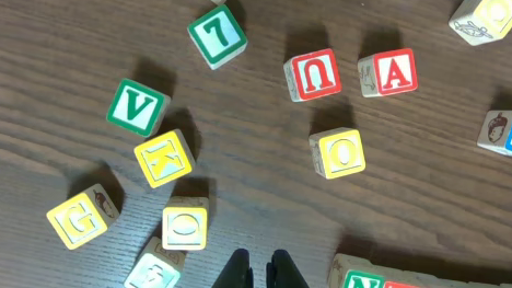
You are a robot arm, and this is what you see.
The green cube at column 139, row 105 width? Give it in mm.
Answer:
32
